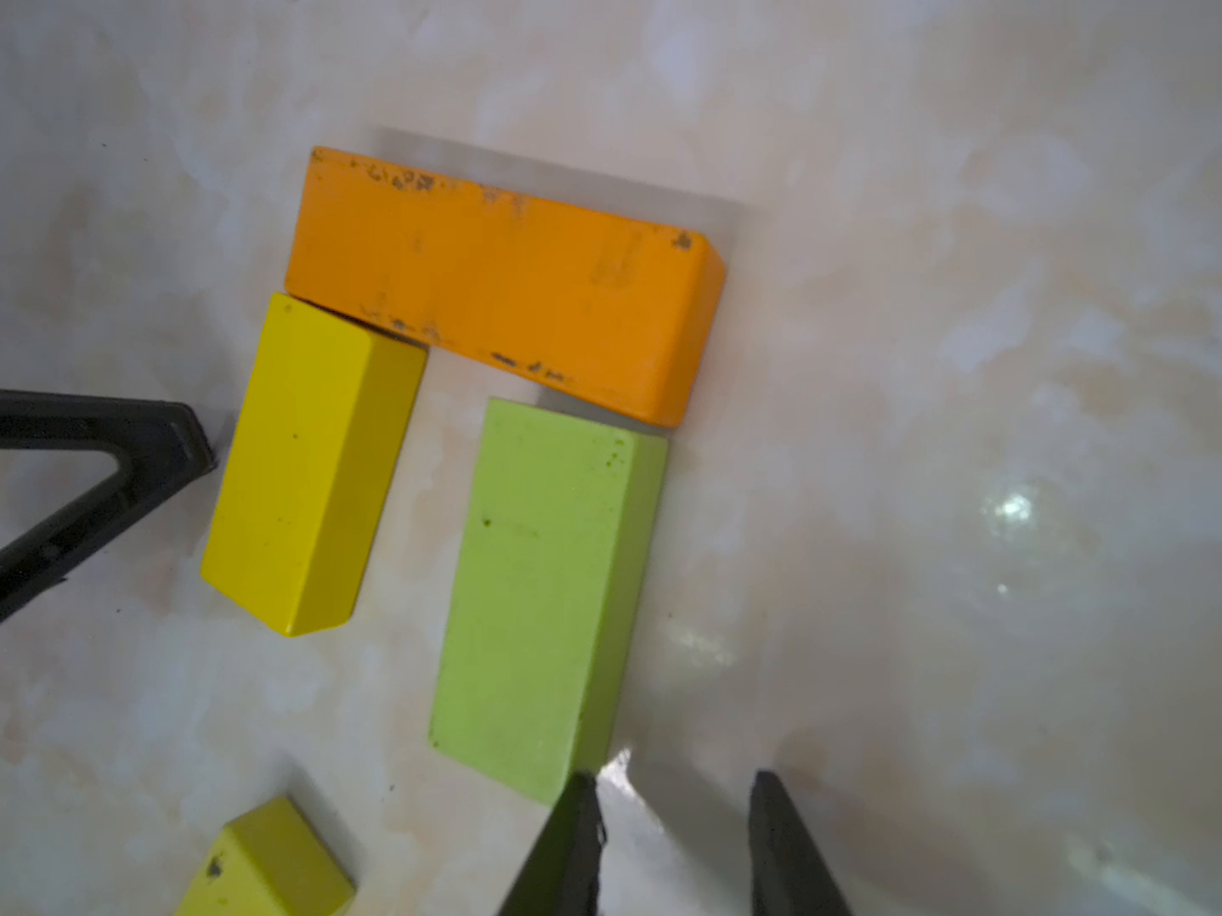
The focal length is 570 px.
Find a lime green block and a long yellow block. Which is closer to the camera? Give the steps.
Lime green block: pixel (567, 476), depth ≈ 9.4 cm
Long yellow block: pixel (267, 901), depth ≈ 11.7 cm
Depths: 9.4 < 11.7
Closer to the camera: lime green block
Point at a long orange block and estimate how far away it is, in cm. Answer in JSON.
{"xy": [573, 295], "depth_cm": 9.4}
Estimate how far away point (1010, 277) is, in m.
0.086
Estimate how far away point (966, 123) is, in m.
0.089
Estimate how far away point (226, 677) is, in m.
0.142
